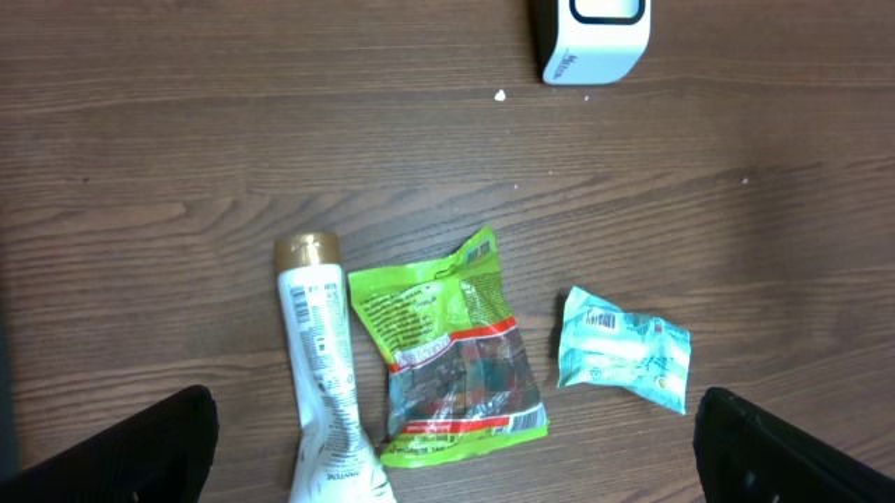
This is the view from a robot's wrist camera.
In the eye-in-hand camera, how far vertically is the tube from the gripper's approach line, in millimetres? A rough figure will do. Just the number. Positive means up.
-191
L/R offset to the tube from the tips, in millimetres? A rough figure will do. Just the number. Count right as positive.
-71
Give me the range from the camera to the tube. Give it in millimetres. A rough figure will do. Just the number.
300
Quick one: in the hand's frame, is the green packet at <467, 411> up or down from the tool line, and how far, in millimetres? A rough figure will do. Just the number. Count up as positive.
-187
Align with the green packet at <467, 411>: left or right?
right
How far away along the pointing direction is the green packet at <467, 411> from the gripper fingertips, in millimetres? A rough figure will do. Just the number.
186
